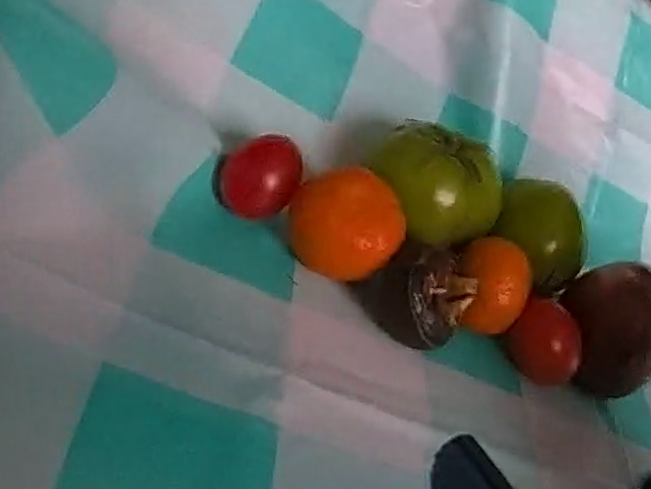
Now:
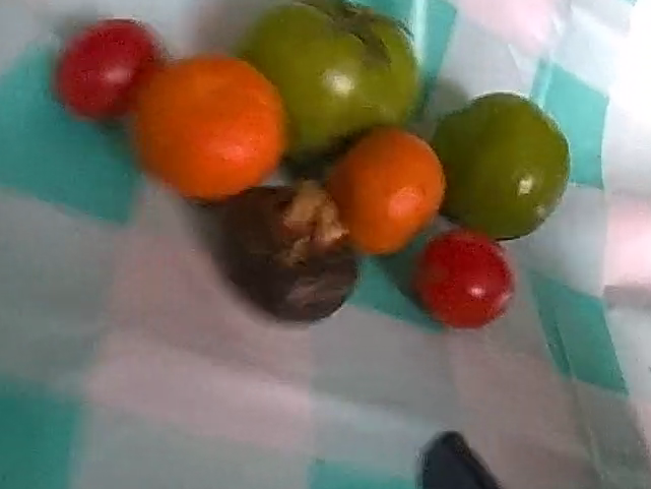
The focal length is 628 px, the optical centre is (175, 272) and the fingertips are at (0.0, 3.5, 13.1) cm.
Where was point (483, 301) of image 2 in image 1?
[559, 360]
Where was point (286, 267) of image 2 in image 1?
[415, 334]
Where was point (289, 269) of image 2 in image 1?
[418, 335]
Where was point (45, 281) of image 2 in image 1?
[237, 335]
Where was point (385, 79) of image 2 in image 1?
[478, 194]
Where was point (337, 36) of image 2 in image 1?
[445, 160]
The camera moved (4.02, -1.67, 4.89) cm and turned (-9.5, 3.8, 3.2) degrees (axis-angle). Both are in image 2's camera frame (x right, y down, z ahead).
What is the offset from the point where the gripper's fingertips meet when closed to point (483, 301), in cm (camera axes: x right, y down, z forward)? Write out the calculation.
Same point in image 1: (559, 360)
Lens distortion: too large to triangulate
Estimated depth: about 18.7 cm
Right of the camera: about 10.1 cm
Down from the camera: about 1.0 cm
Offset = (right, down, depth) - fingertips = (10.1, 1.0, 18.7) - (0.0, 3.5, 13.1) = (10.1, -2.5, 5.6) cm
Between the fingers? no
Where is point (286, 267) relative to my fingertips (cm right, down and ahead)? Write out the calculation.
Same point in image 1: (415, 334)
Lens distortion: too large to triangulate
Estimated depth: about 16.8 cm
Right of the camera = (x - centre x) * depth / focal length = (286 - 175) * 16.8 / 628 = 3.0 cm
Down from the camera = (y - centre y) * depth / focal length = (267 - 272) * 16.8 / 628 = -0.1 cm
Offset = (right, down, depth) - fingertips = (3.0, -0.1, 16.8) - (0.0, 3.5, 13.1) = (3.0, -3.6, 3.7) cm
Between the fingers? no
